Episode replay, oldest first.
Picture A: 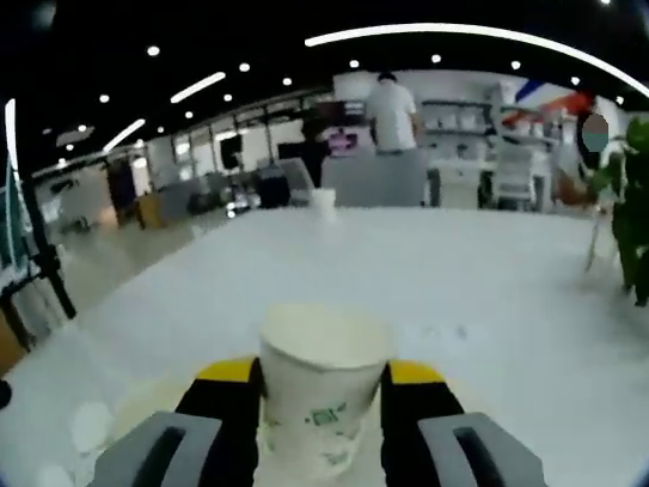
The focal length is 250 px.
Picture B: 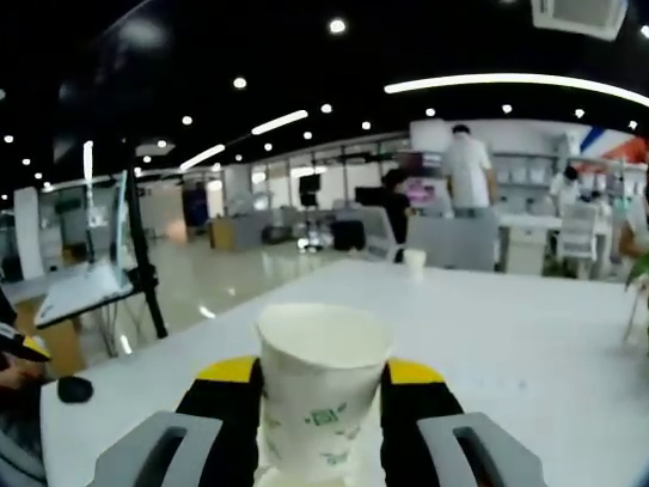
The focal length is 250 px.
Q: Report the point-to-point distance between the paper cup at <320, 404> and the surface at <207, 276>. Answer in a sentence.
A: The distance from the paper cup at <320, 404> to the surface at <207, 276> is 417 cm.
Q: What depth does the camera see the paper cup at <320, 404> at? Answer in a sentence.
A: The camera is separated from the paper cup at <320, 404> by 8 cm.
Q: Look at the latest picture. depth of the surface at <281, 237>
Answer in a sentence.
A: The surface at <281, 237> is at a depth of 576 cm.
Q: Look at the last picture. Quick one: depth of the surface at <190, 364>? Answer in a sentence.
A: The surface at <190, 364> is at a depth of 41 cm.
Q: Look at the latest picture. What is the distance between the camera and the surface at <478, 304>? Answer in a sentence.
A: The distance between the camera and the surface at <478, 304> comes out to 57 cm.
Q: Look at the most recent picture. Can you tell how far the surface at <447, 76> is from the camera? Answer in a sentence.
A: The camera sees the surface at <447, 76> at a depth of 246 cm.
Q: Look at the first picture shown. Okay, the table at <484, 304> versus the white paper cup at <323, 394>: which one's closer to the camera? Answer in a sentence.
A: The table at <484, 304> and the white paper cup at <323, 394> differ in depth, and the closer of them is the white paper cup.
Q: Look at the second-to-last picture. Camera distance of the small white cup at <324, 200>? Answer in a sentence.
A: Relative to the camera, the small white cup at <324, 200> sits at a depth of 75 cm.
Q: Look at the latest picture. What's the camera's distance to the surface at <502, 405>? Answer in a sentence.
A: The distance between the camera and the surface at <502, 405> comes out to 24 cm.
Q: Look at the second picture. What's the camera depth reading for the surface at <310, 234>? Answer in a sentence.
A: The depth of the surface at <310, 234> is 560 cm.
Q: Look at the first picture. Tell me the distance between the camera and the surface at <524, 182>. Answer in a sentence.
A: The distance between the camera and the surface at <524, 182> comes out to 183 cm.
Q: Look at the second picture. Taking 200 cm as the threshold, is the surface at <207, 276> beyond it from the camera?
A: yes
